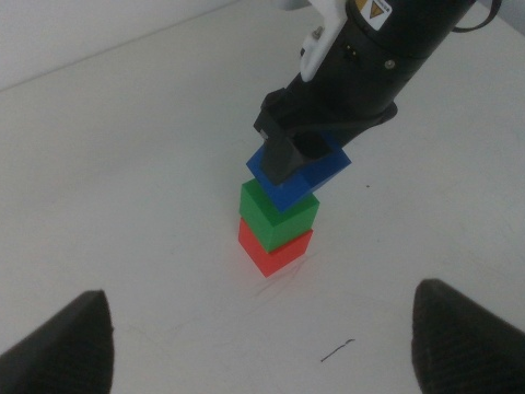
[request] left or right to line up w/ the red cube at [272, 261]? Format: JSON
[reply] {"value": "right"}
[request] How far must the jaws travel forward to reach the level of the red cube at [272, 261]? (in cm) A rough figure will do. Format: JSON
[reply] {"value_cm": 31}
